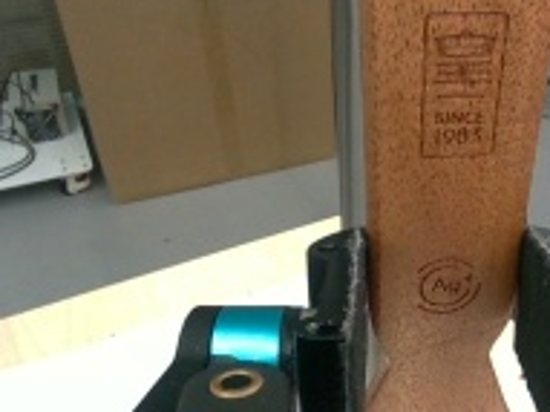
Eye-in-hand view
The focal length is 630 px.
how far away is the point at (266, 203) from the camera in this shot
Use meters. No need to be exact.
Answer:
2.08 meters
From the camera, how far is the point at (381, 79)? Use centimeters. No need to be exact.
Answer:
9 centimeters
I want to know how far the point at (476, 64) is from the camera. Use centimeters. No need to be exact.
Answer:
8 centimeters
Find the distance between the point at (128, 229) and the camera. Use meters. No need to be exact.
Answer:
2.01 meters
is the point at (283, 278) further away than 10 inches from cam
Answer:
Yes
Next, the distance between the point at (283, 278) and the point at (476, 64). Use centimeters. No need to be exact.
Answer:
56 centimeters
